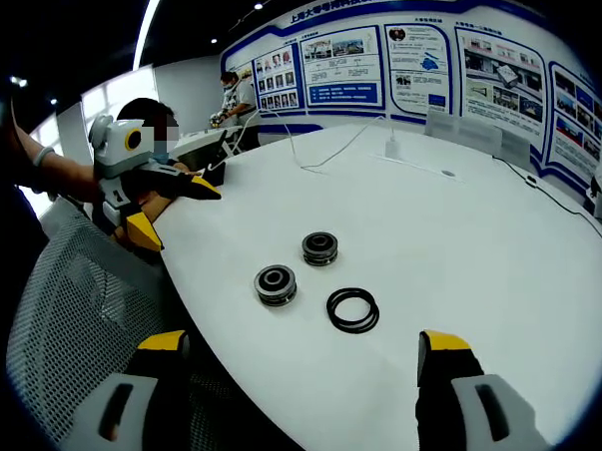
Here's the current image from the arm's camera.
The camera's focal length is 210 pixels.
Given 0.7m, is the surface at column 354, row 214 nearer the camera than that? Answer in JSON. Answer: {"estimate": true}
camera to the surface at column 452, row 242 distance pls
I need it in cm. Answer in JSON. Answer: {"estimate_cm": 23.9}
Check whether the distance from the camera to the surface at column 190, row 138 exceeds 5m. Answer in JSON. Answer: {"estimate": false}
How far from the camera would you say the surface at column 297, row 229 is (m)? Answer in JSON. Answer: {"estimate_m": 0.303}
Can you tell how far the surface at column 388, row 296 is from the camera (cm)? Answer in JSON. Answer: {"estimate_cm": 18.9}
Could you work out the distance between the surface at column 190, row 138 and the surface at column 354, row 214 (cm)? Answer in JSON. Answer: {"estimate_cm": 243.8}
